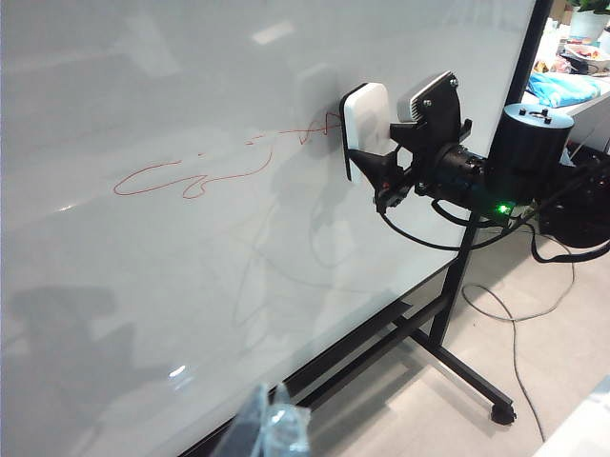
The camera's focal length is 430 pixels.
- How far away from the viewer does point (484, 321) sit?
1) 101.6 cm
2) 161.7 cm
- 2)
- How far is point (434, 306) located from point (436, 337)?
1) 9.4 cm
2) 15.6 cm
3) 25.8 cm
4) 42.8 cm
- 3)
- Determine whether point (96, 133) is positioned at a distance of less than 16 cm from the camera.
1) Yes
2) No
- 2)
